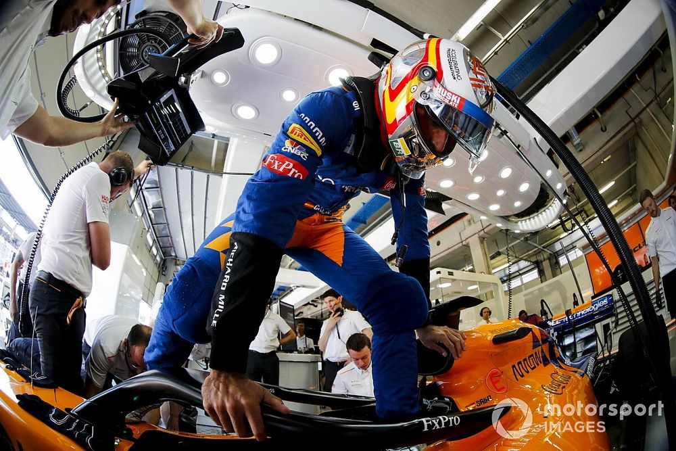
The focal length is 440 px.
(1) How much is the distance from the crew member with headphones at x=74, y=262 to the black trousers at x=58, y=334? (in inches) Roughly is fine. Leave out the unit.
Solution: 15
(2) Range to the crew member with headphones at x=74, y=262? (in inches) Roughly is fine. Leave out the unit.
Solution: 92
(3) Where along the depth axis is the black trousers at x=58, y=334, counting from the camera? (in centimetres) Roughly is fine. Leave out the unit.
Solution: 220
